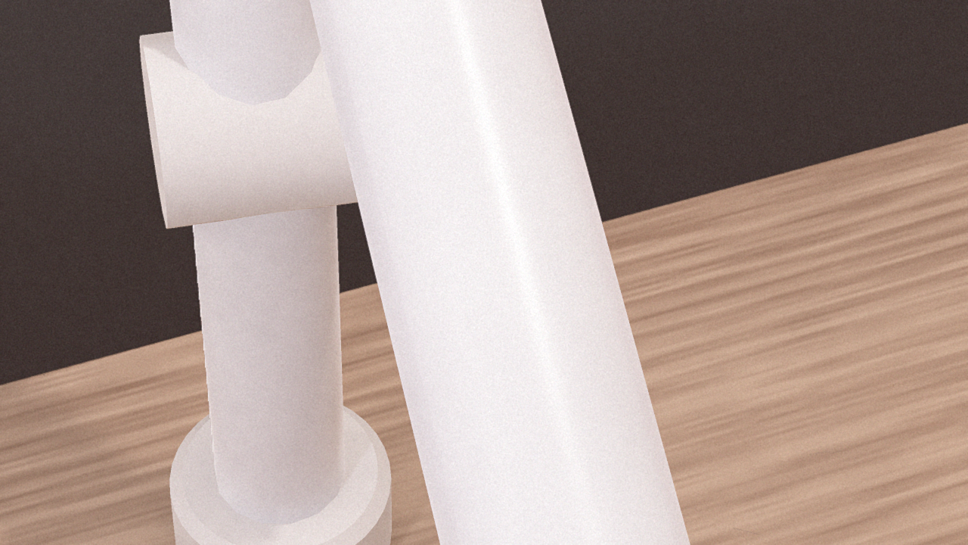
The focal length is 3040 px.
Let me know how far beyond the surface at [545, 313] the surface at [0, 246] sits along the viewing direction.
About 97.2 centimetres.
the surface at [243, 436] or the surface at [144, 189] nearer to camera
The surface at [243, 436].
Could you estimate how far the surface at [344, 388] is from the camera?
About 99.9 centimetres.
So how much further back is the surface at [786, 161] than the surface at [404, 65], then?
About 112.4 centimetres.
